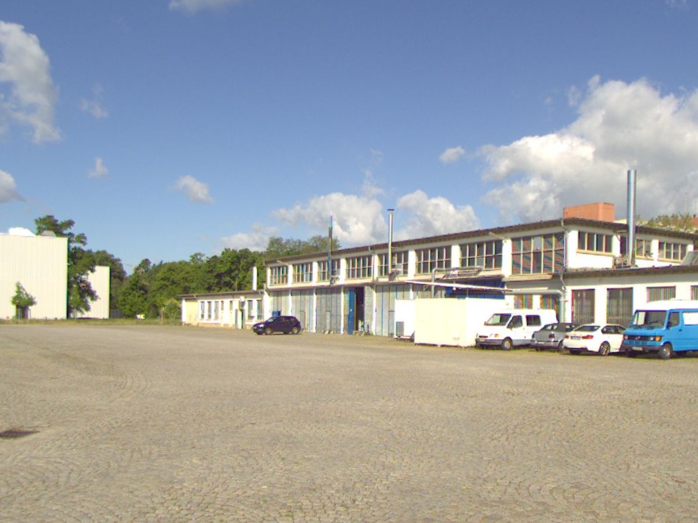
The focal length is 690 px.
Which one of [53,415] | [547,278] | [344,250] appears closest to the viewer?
[53,415]

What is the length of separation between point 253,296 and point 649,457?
70.2m

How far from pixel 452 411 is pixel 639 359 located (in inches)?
698

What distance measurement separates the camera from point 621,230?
44642mm

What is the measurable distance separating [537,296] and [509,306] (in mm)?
7525

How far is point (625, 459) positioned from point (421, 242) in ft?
149

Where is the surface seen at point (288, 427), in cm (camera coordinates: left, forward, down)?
(83, 917, 215)

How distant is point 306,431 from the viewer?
8.87 m

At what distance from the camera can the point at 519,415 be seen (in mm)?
11367

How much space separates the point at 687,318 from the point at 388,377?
755 inches

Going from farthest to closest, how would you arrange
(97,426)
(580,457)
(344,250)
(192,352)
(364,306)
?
(344,250) → (364,306) → (192,352) → (97,426) → (580,457)

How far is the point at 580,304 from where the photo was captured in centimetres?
4056

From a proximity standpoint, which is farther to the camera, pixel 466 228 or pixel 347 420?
pixel 466 228

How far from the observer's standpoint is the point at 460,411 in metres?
11.2

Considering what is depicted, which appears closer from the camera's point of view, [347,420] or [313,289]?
[347,420]

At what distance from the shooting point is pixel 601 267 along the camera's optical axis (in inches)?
1525

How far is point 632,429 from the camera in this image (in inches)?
414

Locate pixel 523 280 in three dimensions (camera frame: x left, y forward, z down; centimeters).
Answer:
(-1113, 4475, 121)

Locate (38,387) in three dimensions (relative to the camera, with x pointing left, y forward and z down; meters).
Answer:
(6.68, 14.48, 2.60)

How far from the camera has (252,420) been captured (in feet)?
32.9

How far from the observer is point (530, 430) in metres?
9.81

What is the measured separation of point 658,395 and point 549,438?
7.46 m
